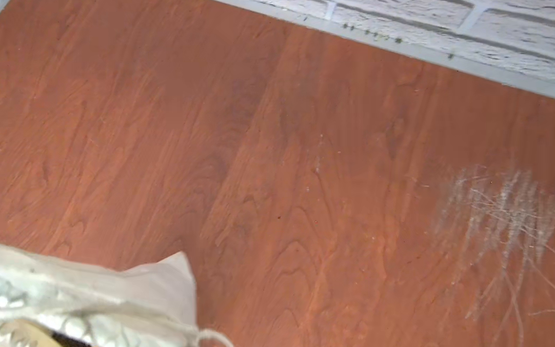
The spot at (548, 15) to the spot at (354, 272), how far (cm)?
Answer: about 36.1cm
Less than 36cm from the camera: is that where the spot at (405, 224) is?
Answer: no
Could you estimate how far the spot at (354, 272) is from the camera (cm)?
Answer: about 44.9cm
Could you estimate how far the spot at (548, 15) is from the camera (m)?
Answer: about 0.512m
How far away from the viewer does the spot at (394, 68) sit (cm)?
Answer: about 56.2cm
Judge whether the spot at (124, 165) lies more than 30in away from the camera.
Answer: no
